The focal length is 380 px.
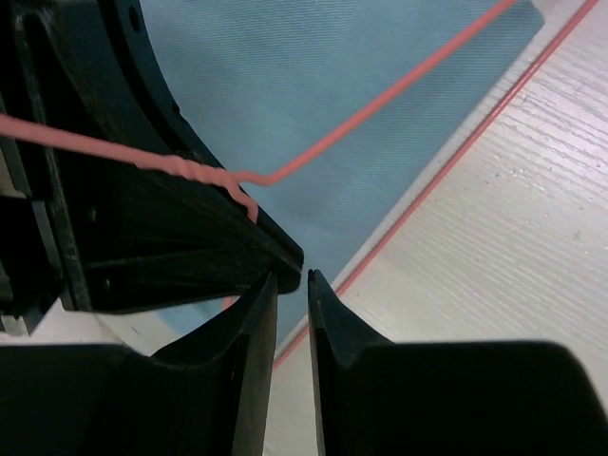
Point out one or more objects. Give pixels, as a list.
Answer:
- hanger wire [371,107]

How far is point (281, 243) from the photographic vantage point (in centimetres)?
15.5

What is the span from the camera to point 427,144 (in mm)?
209

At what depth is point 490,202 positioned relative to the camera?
0.661 ft

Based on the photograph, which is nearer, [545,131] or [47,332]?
[545,131]

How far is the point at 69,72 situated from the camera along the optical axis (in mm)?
89

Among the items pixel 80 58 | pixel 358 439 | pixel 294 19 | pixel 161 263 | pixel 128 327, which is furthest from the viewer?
pixel 128 327

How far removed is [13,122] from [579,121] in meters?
0.230

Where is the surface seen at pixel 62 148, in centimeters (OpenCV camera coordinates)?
(-6.7, -2.3, 10.2)

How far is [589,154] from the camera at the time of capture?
185 mm

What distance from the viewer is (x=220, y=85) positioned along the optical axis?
0.244m

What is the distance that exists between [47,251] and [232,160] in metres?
0.149

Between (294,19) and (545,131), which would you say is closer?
(545,131)

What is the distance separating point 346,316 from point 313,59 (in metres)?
0.180

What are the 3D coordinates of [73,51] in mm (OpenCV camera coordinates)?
(-55, -42, 88)

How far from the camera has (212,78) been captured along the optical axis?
244 millimetres

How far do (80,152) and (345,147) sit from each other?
15.0 centimetres

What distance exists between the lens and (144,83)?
0.121 meters
